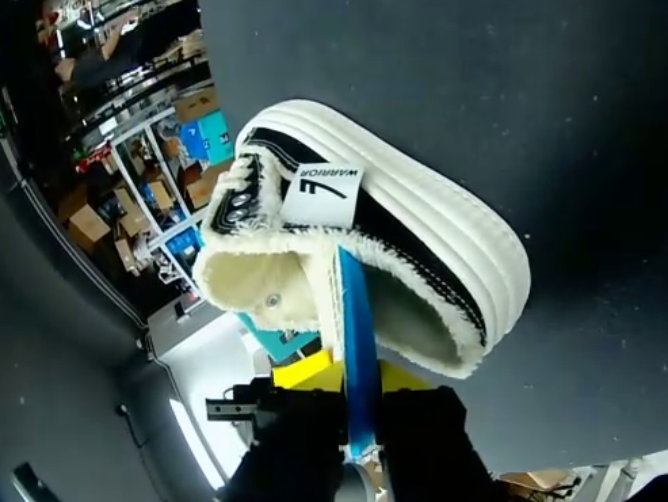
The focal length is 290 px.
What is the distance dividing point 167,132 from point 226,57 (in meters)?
2.35

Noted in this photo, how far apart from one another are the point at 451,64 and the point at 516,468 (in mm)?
364

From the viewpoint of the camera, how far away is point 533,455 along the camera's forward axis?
159 millimetres

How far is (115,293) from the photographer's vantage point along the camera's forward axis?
279.5 cm

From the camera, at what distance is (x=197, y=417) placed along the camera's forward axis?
9.198 ft

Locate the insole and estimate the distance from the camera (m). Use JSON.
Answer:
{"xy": [413, 319], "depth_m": 0.121}

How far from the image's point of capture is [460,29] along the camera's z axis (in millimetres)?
74

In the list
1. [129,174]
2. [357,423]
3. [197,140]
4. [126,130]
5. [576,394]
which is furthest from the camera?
[129,174]

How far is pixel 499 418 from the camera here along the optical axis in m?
0.18

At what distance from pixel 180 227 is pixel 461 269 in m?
3.08

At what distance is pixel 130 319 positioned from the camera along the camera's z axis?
305.7 centimetres

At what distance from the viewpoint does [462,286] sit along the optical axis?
97mm

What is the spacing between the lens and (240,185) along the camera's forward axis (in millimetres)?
162

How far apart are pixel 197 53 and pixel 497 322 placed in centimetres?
314.1

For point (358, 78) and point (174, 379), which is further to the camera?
point (174, 379)

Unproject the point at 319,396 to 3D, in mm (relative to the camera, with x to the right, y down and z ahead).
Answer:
(-5, 43, 77)

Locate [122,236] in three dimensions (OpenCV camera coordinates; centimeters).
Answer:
(-203.2, -13.4, 217.4)

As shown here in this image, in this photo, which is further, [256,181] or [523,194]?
[256,181]
